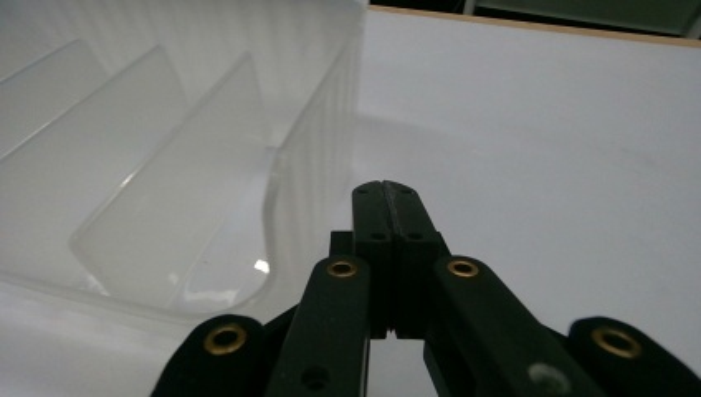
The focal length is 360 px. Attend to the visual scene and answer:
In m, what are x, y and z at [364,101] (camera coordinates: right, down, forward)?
(0.011, -0.070, 0.263)

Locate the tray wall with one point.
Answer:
[319,156]

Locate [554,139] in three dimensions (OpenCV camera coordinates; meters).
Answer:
(0.130, -0.037, 0.228)

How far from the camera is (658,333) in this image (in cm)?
14.6

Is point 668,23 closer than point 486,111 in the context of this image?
No

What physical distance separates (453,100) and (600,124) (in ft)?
0.317

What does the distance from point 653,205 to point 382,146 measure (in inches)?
5.92

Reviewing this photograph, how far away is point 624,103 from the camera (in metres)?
0.251

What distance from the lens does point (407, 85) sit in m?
0.276

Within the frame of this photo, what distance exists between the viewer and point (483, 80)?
0.278m

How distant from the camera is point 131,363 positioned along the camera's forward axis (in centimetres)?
14.5

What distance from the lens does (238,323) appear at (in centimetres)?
5.5

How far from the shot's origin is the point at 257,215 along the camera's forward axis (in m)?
0.198

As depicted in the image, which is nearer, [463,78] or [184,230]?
[184,230]

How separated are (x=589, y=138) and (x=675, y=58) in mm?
146

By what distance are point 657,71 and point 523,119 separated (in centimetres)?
13.4

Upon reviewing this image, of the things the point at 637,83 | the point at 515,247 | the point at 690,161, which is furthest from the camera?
the point at 637,83

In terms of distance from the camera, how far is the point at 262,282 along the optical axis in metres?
0.171
